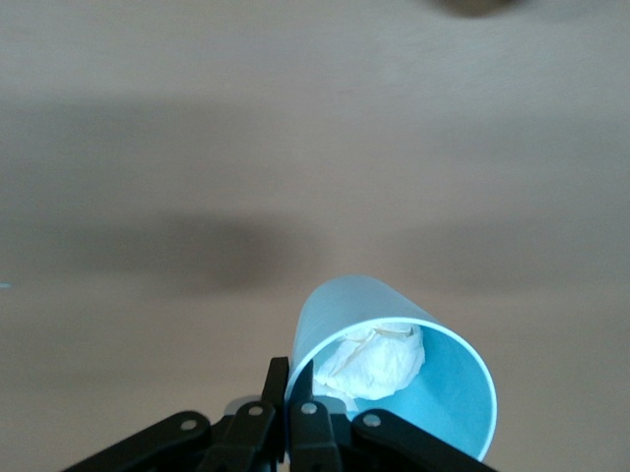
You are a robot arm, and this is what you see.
relative depth the spot at pixel 26,448 wrt the crumpled white wad at 379,365 (cm): 20.3
far object the spot at pixel 265,149 vs the spot at pixel 188,379: spot at pixel 188,379
the spot at pixel 441,109 camera depth (cm): 29.1
